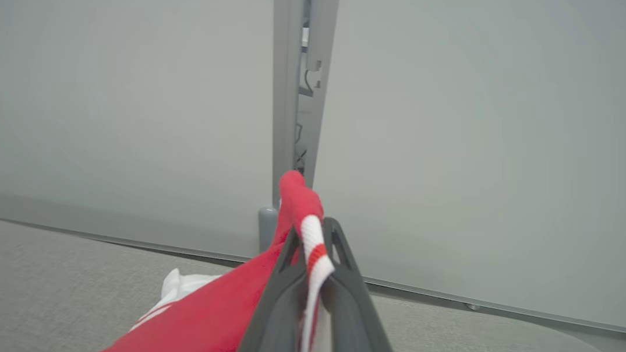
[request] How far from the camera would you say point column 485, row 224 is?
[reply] Depth: 49.9 cm.
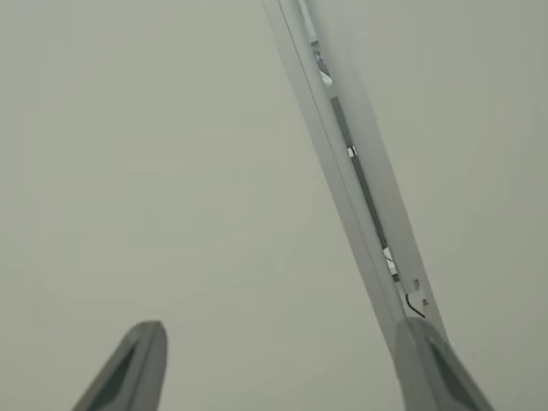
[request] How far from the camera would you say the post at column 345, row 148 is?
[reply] Depth: 69.0 cm.
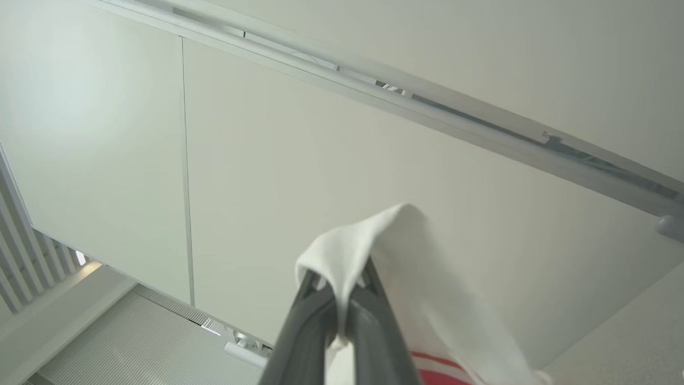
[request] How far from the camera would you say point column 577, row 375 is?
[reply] Depth: 45.2 cm.
